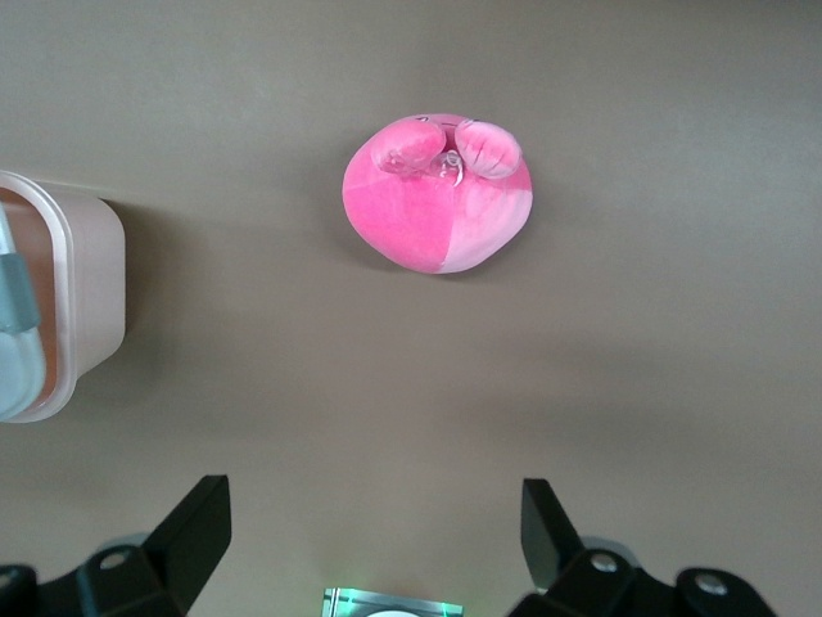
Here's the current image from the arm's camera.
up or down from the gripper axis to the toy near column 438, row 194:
up
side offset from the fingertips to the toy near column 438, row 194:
right: 3.4 cm
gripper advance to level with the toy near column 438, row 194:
27.1 cm
